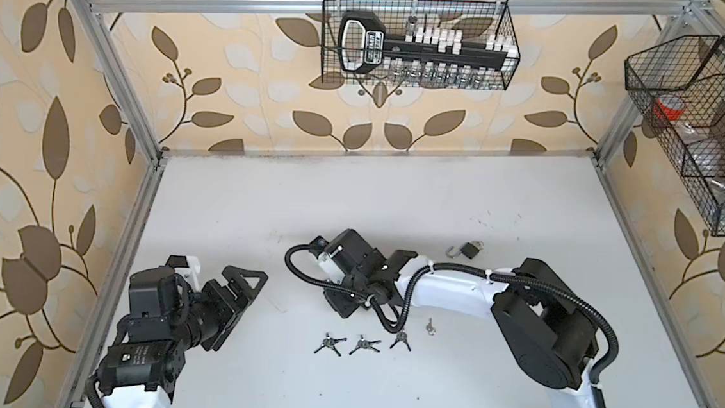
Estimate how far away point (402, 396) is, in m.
0.849
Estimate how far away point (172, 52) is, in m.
1.049
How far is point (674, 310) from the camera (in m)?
1.005
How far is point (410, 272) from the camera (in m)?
0.674
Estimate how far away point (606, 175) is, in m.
1.243
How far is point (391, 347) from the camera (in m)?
0.903
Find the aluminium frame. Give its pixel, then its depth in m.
(98, 6), 0.937 m
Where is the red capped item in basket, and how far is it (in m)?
(668, 106), 0.891 m
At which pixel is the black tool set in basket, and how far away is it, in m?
(366, 45), 0.858 m
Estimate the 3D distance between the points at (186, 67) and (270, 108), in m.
0.211
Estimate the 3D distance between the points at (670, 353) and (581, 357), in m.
0.518
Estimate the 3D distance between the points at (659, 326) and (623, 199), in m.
0.371
